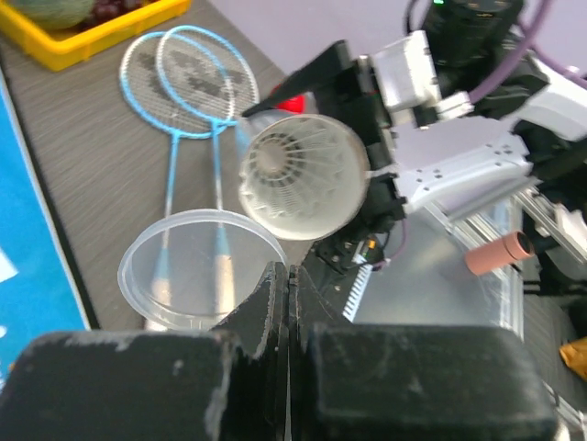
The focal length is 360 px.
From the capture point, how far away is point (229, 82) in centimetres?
70.9

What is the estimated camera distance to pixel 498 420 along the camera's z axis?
2.9 centimetres

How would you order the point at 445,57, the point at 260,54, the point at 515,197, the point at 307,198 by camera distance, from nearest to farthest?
the point at 307,198
the point at 445,57
the point at 260,54
the point at 515,197

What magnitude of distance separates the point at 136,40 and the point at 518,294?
108.3cm

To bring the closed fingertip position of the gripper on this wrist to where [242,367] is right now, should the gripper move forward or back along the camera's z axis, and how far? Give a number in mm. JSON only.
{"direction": "back", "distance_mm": 106}

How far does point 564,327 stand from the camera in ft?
9.635

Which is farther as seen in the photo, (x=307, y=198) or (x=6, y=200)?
(x=6, y=200)

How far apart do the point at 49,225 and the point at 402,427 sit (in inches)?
19.06

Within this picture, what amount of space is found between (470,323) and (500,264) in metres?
0.164

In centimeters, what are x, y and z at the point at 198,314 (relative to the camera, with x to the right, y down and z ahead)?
(-4.4, 4.2, 16.3)

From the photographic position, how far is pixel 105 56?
58.2 cm

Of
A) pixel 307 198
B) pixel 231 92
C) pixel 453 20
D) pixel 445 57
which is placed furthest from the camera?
pixel 231 92

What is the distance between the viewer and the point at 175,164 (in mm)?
565

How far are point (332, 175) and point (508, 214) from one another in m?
1.182

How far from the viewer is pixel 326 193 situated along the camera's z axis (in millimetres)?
195

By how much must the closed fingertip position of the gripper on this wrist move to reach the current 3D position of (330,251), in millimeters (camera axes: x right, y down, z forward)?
(69, 34, 503)

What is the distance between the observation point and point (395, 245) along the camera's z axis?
77.5cm

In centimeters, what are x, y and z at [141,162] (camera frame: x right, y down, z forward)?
(-22.7, -9.0, 53.4)

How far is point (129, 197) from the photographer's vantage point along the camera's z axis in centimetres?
50.0

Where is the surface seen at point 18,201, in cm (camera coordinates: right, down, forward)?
(-31.6, -2.4, 40.8)

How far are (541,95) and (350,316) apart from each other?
0.417 m

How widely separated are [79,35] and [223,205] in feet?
1.020

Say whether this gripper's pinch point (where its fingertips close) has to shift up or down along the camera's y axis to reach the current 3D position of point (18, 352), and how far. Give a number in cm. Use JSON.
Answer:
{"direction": "down", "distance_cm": 10.9}

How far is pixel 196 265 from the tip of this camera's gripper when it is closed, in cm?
3.9

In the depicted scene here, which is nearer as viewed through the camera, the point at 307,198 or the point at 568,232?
the point at 307,198

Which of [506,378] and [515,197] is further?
[515,197]

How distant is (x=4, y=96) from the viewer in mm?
443
